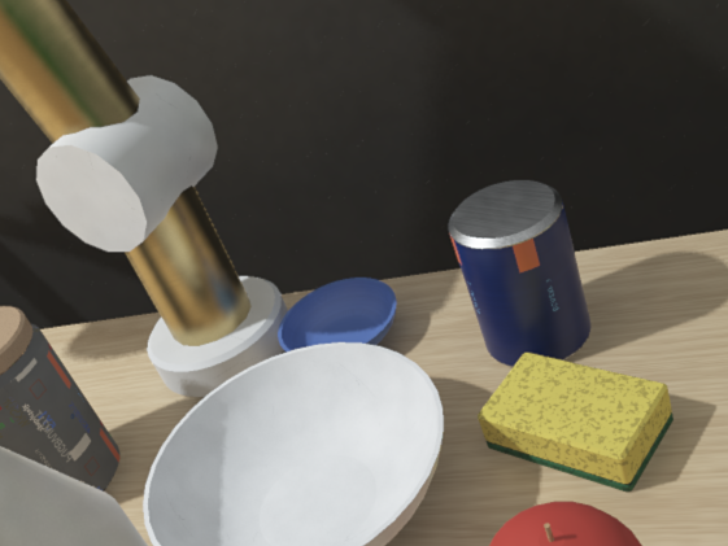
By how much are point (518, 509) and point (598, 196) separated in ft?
1.461

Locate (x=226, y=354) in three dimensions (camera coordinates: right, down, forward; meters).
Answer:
(-0.105, 0.063, 0.681)

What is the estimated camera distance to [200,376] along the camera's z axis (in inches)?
27.01

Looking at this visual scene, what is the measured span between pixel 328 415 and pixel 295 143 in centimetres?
38.2

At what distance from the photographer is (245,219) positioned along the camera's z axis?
0.989 metres

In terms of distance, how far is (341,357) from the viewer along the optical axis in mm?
613

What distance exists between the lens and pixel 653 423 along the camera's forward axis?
0.515m

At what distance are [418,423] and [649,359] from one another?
156 mm

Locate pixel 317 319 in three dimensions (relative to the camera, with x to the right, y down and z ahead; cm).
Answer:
(-3.8, 3.8, 72.6)

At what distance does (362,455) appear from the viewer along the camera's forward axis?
590 mm

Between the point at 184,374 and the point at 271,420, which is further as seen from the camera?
the point at 184,374

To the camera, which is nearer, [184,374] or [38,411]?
[38,411]

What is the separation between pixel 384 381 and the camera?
596 mm

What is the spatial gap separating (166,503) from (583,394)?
0.265m

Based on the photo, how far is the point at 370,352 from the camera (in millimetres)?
598

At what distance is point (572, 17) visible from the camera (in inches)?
30.93
